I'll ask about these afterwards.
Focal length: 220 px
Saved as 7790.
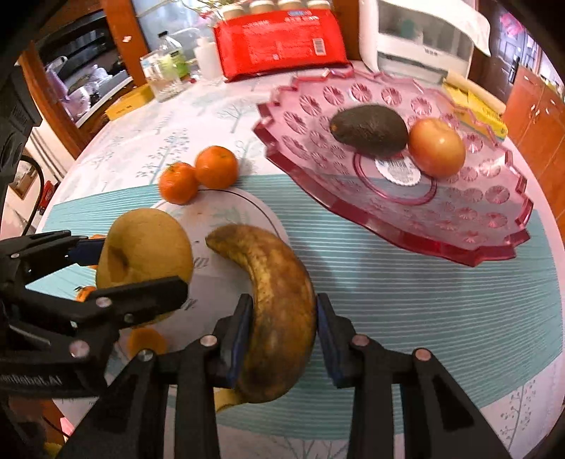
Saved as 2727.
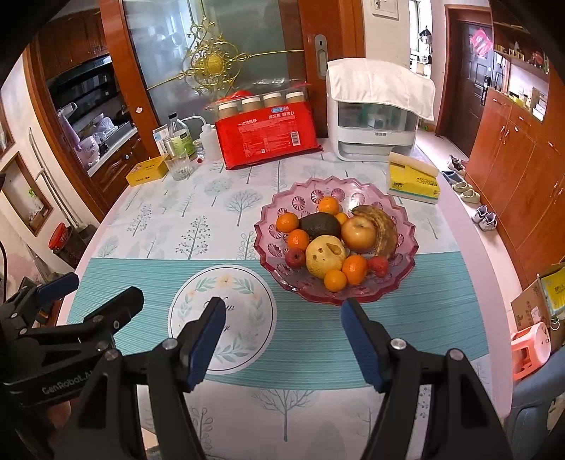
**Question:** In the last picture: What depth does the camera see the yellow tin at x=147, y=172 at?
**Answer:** approx. 26 inches

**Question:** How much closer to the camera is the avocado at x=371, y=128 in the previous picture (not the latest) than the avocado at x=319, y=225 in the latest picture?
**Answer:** 8 inches

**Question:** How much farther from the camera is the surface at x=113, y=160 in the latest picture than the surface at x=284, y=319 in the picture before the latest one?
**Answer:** 43 inches

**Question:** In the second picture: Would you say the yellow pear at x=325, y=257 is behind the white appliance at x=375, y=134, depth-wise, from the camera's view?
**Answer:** nope

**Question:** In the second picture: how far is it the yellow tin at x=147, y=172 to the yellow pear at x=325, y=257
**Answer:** approx. 28 inches

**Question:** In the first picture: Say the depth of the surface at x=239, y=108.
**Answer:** approx. 12 inches

